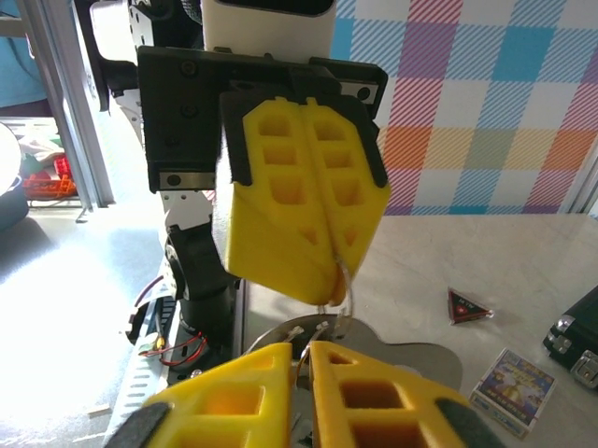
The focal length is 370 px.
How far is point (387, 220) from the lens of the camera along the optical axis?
0.71 meters

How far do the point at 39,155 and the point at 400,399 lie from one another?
3.121 ft

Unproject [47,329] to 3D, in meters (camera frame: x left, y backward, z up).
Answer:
(0.314, -0.461, -0.132)

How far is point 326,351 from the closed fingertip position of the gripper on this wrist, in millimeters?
12

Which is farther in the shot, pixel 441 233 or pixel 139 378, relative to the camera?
pixel 441 233

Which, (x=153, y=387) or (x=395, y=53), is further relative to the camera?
(x=395, y=53)

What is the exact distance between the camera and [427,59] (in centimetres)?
62.4

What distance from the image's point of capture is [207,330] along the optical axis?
44.3 centimetres

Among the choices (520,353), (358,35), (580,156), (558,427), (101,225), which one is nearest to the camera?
(558,427)

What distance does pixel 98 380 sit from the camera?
406 millimetres

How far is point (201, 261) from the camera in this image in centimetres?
38.9

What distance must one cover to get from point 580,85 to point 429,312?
1.762 feet

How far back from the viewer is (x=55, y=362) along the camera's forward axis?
1.382ft

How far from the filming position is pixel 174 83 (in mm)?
127

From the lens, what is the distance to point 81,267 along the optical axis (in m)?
0.56

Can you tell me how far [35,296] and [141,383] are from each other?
8.95 inches

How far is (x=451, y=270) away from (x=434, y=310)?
0.347 feet

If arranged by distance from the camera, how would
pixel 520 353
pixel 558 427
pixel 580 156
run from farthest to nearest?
pixel 580 156 → pixel 520 353 → pixel 558 427

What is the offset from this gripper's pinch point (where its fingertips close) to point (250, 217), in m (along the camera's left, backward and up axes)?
(0.013, -0.007, 0.037)

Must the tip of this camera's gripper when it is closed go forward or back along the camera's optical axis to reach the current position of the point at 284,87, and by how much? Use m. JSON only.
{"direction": "forward", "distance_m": 0.042}

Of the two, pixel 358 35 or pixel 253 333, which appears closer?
pixel 253 333

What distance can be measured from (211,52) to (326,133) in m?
0.05

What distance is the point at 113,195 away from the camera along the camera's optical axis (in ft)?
2.34

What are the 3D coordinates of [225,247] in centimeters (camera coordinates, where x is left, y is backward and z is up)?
(2.1, -11.2, -0.7)

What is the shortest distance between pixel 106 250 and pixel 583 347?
666 mm

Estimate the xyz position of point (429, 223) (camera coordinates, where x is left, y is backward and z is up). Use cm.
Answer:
(-26.1, -70.9, 0.3)

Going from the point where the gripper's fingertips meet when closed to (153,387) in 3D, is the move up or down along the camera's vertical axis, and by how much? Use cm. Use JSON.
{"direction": "down", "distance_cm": 14.4}
